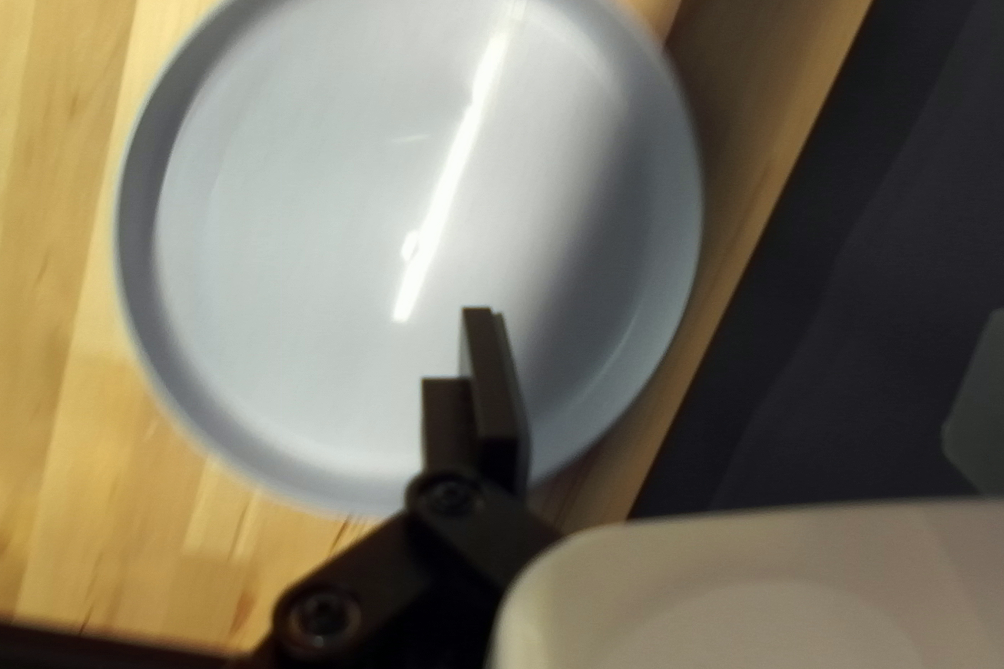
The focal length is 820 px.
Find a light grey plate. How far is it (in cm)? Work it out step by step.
Location: (414, 155)
Edges: (117, 229), (700, 229)
Apparent span = 700 - 117 = 583 px
Real span ≈ 24.3 cm
Depth = focal length · real span / apparent span = 820 · 24.3 / 583 = 34.2 cm
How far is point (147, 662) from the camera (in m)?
0.423
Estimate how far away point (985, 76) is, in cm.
34.3
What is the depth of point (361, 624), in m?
0.092
